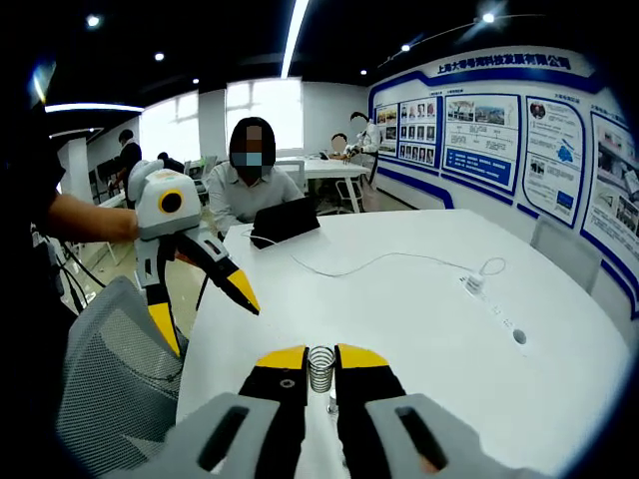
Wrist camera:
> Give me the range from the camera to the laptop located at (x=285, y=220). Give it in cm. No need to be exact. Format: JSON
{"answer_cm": 59}
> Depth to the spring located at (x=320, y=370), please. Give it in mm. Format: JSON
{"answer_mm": 106}
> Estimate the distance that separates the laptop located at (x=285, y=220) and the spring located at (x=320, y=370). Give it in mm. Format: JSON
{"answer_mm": 516}
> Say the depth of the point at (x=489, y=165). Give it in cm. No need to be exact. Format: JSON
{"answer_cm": 159}
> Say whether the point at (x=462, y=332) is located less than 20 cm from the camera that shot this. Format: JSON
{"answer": false}
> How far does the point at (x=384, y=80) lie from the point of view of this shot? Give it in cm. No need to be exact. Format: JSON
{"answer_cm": 301}
